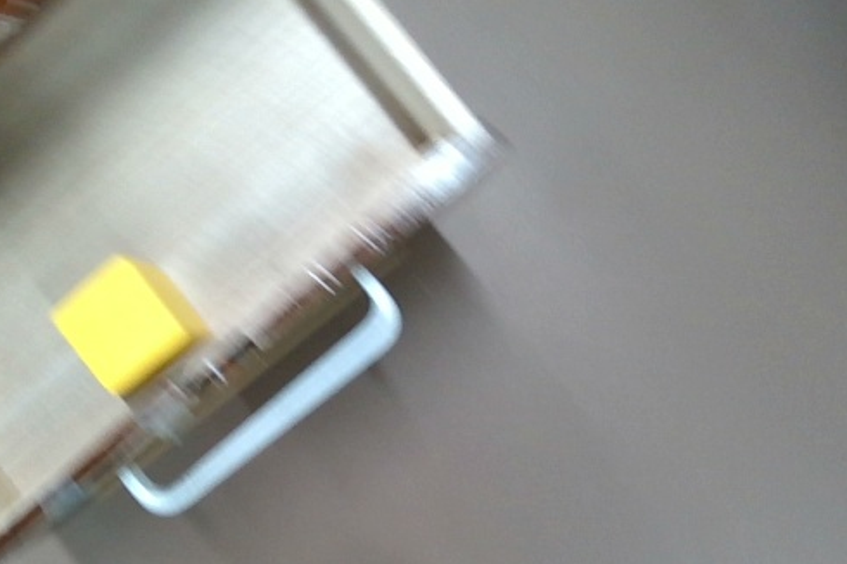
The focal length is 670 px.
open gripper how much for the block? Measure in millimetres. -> Approx. 60 mm
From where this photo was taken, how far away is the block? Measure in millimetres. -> Approx. 314 mm
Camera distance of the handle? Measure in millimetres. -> Approx. 328 mm
